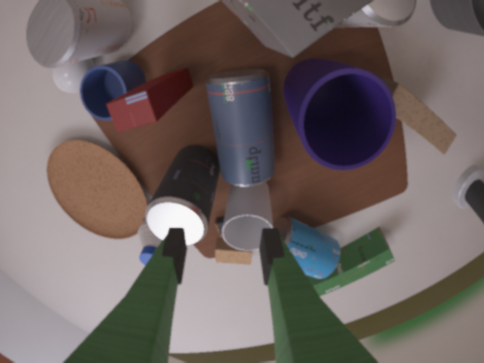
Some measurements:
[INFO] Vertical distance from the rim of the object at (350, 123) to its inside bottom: 11.1 cm
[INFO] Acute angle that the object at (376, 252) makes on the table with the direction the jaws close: 43°
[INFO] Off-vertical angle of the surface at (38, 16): 90°
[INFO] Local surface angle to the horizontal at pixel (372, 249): 90°
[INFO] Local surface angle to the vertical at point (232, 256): 89°
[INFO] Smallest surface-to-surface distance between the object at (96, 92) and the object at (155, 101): 1.9 cm
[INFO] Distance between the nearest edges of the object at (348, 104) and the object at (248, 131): 1.5 cm
